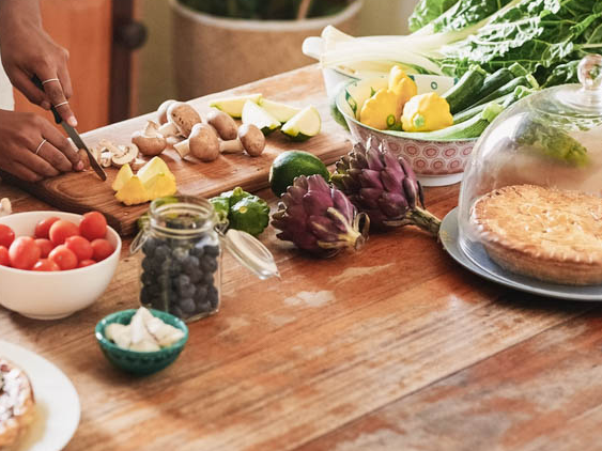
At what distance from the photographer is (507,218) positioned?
5.14 feet

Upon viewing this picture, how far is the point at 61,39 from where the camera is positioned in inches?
120

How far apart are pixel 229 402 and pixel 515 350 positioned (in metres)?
0.31

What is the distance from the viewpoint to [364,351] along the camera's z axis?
54.8 inches

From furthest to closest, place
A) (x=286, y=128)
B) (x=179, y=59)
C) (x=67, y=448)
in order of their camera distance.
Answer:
(x=179, y=59) → (x=286, y=128) → (x=67, y=448)

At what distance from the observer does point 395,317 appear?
146 centimetres

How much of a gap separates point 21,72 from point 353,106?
0.45 meters

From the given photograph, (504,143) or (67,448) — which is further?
(504,143)

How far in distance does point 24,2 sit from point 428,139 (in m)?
0.61

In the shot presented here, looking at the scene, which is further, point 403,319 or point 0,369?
point 403,319

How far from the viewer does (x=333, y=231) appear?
155 centimetres

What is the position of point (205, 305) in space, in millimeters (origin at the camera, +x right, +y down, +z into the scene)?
(-97, 81, 1424)

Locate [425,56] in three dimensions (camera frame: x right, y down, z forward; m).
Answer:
(0.17, -0.24, 1.96)

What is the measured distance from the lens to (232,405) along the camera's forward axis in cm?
128

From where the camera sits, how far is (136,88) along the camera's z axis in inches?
143

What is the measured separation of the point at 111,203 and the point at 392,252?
1.07 ft

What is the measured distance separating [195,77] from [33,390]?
2.37 m

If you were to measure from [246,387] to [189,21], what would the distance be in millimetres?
2282

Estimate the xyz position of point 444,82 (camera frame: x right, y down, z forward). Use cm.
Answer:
(19, -19, 190)

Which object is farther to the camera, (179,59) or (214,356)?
(179,59)

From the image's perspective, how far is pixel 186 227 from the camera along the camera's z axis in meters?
1.39

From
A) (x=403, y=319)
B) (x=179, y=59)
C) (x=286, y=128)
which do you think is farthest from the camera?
(x=179, y=59)

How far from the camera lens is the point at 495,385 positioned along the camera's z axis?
135 cm
